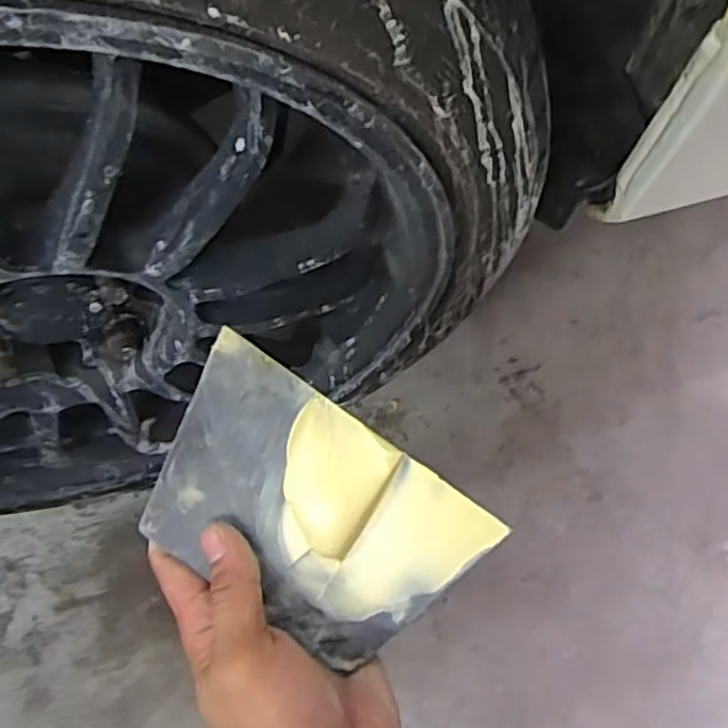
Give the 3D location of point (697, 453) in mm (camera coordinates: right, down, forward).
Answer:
(333, 89, 706)

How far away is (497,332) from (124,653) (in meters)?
0.479

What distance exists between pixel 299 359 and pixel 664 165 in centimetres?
29.0

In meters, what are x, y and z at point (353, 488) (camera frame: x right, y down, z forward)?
(-0.004, 0.052, 0.294)

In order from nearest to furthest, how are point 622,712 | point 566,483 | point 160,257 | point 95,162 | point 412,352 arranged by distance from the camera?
1. point 95,162
2. point 160,257
3. point 412,352
4. point 622,712
5. point 566,483

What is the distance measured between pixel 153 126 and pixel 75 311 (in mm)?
123

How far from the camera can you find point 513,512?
0.700m

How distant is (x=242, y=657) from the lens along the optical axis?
0.270 metres

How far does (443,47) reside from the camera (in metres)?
0.274

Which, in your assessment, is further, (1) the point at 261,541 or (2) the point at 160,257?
(2) the point at 160,257

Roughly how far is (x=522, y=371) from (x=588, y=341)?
0.263ft

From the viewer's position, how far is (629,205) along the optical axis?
1.500ft

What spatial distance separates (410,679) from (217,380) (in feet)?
1.431

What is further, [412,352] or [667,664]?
[667,664]

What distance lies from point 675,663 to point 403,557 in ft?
1.574

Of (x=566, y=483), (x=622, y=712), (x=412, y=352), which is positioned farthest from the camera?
(x=566, y=483)

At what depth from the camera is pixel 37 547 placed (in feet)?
2.156

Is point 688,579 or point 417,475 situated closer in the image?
point 417,475

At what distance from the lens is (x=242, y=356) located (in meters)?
0.302

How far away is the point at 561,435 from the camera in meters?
0.719

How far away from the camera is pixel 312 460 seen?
29.8 cm

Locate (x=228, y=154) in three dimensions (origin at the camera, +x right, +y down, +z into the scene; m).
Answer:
(-0.061, -0.095, 0.319)

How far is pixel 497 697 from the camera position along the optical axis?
628mm
